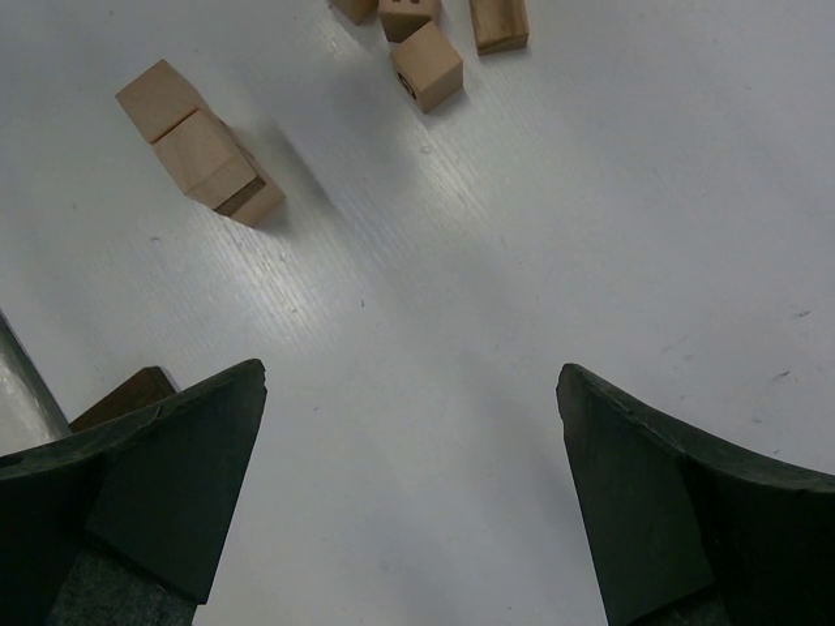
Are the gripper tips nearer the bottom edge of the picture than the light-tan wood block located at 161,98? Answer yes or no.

yes

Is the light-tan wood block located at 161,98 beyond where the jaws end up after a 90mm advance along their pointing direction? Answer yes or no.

yes

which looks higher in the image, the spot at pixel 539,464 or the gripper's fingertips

the gripper's fingertips

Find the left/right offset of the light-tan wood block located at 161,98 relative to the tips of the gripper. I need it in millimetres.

left: 123

